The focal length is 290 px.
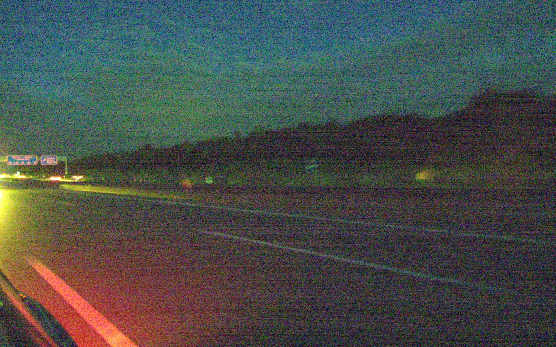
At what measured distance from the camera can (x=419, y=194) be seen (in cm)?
908

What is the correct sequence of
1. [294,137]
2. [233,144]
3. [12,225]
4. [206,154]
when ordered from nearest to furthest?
[12,225], [294,137], [233,144], [206,154]

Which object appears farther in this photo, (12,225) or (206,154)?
(206,154)

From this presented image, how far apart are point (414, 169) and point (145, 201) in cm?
2556

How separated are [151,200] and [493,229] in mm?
16629

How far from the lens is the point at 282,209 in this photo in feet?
38.6

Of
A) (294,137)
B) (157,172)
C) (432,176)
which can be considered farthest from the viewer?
(157,172)

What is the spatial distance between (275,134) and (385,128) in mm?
20979

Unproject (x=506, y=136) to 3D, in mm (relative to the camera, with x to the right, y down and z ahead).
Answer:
(20699, -3127, 25686)

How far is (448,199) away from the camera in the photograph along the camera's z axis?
28.0 feet

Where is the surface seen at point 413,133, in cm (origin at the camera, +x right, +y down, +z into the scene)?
(1614, -438, 3326)

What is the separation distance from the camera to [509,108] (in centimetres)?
2728

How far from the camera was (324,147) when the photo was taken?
4037 centimetres

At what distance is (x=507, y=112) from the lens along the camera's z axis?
26180 millimetres

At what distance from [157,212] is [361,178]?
24.8 metres

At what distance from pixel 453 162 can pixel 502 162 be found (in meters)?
3.69

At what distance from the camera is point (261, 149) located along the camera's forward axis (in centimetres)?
4882

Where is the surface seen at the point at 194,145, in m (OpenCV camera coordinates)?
(-17.71, -5.95, 64.20)

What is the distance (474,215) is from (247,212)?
23.8 ft

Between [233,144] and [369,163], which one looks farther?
[233,144]

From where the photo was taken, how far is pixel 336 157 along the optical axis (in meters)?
38.2

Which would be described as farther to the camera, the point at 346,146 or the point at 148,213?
the point at 346,146

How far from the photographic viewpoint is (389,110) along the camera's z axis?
36167 millimetres
